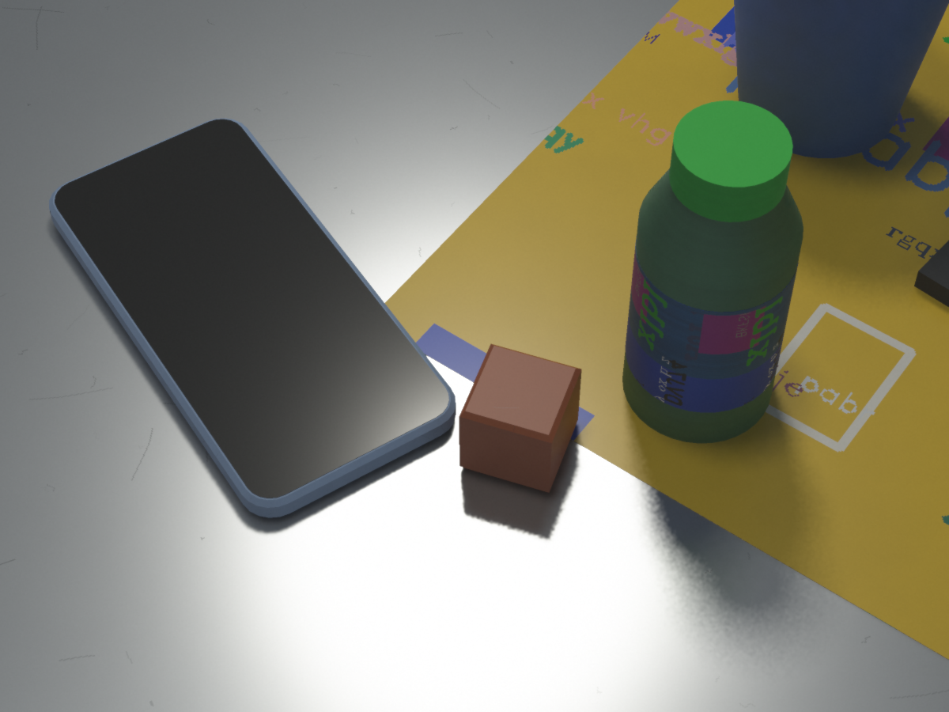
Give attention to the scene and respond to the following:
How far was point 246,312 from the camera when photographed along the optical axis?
1.922 feet

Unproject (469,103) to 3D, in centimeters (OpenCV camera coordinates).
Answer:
(-0.2, -8.2, 65.0)

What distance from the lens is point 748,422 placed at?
1.858ft

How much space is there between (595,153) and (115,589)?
211mm

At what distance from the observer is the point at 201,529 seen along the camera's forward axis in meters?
0.549

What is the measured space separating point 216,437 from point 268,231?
7.7cm

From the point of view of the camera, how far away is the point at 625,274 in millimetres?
605

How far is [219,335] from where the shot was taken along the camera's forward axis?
0.580 m

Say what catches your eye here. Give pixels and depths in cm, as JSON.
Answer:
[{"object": "phone", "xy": [251, 316], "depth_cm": 58.5}, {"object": "bottle", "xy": [713, 276], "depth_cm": 51.1}]

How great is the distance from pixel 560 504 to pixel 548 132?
0.143 meters

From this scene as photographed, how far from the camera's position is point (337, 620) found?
0.532 meters

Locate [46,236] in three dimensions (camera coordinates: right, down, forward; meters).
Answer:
(-0.132, -0.037, 0.614)

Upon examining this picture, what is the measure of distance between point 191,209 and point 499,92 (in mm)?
112

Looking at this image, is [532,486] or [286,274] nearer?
[532,486]

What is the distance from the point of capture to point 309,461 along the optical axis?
55.3cm

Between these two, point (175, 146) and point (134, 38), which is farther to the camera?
point (134, 38)

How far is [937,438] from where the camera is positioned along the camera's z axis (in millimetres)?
568

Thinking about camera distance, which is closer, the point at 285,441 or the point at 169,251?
the point at 285,441
